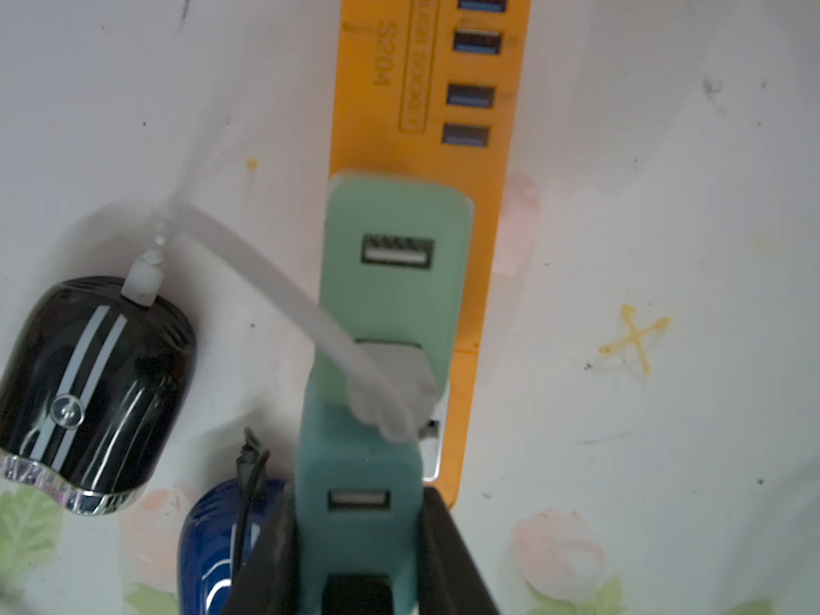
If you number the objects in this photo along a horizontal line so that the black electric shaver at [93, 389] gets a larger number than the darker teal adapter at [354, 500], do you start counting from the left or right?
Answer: right
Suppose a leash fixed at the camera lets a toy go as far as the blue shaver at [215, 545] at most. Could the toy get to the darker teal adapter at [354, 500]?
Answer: yes
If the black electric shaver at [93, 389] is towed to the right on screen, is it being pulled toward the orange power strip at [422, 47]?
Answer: yes
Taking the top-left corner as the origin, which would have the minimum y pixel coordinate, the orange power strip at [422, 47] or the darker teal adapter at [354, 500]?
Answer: the orange power strip
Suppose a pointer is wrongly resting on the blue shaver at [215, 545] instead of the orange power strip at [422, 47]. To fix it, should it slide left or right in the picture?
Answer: right
